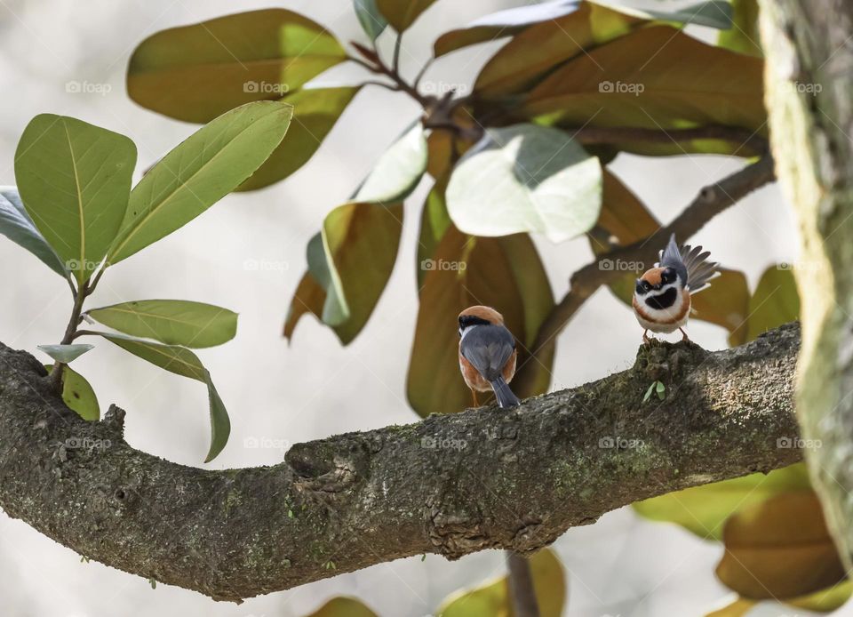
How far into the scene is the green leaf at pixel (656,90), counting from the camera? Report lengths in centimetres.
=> 114.3 cm, roughly.
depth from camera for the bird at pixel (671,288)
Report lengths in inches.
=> That's 33.2 in.
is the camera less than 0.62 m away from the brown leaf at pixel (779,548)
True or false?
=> False
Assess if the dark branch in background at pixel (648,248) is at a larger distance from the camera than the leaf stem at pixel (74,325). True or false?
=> True
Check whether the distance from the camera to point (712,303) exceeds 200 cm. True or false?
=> False
